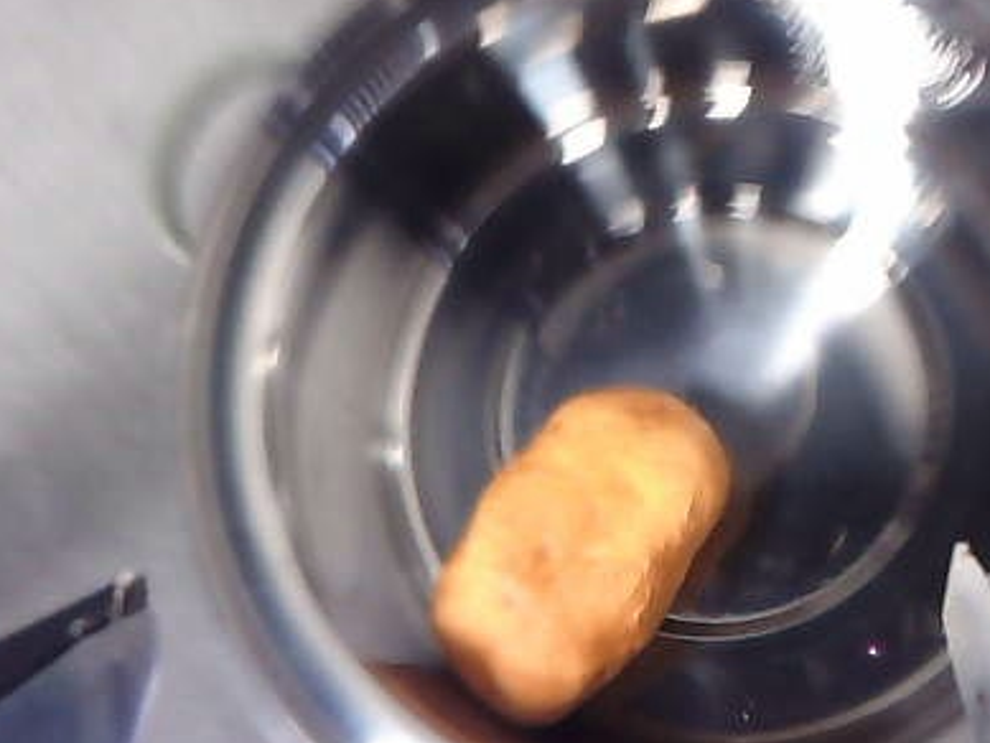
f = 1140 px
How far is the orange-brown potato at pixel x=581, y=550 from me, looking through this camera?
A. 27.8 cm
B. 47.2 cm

A. 27.8 cm

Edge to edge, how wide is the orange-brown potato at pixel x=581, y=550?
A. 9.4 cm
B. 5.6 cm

B. 5.6 cm

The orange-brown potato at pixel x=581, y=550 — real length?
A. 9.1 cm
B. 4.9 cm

A. 9.1 cm

